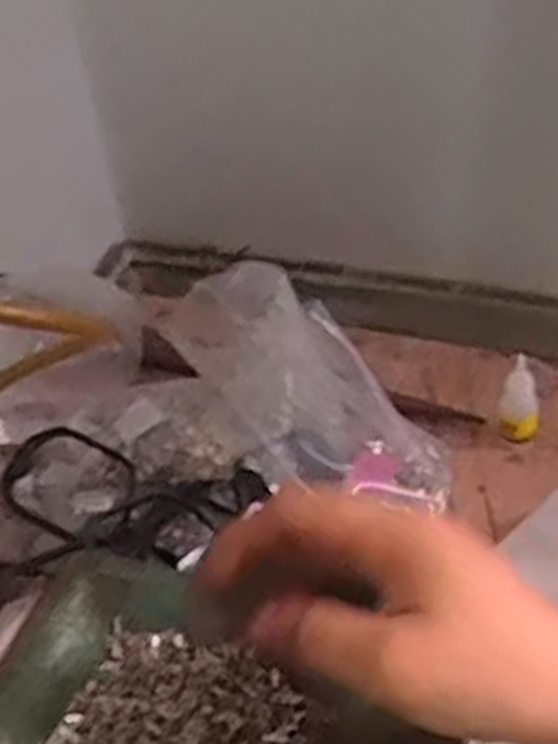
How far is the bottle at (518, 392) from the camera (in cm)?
71.4
